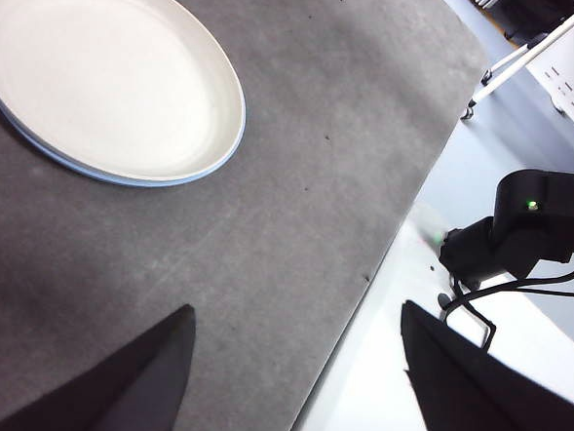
Between point (x=328, y=91) and the blue plate located at (x=237, y=142), the one lying at greater depth is point (x=328, y=91).
From the camera's viewpoint, the closer of point (x=80, y=277) and the white plate located at (x=103, y=77) is point (x=80, y=277).
Measured from the camera, the closer of point (x=262, y=378) and point (x=339, y=330) is point (x=262, y=378).
Looking through the camera, the black stand located at (x=526, y=233) is about 38.3 centimetres away.
Depth comparison of point (x=267, y=53) and point (x=378, y=373): the farther is point (x=267, y=53).
Straight-line distance, the black stand located at (x=526, y=233) to the blue plate located at (x=237, y=142): 26.5 centimetres.
The distance from the camera to point (x=389, y=293) is 43.6 centimetres.
